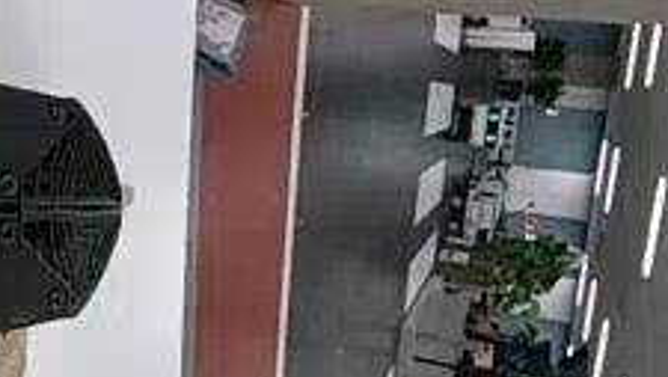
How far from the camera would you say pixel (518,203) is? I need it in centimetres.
1459.1
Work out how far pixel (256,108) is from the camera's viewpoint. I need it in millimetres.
2591
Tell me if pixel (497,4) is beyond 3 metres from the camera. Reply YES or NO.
NO
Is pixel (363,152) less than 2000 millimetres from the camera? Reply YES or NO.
NO
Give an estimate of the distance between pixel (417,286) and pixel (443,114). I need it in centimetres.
202.7
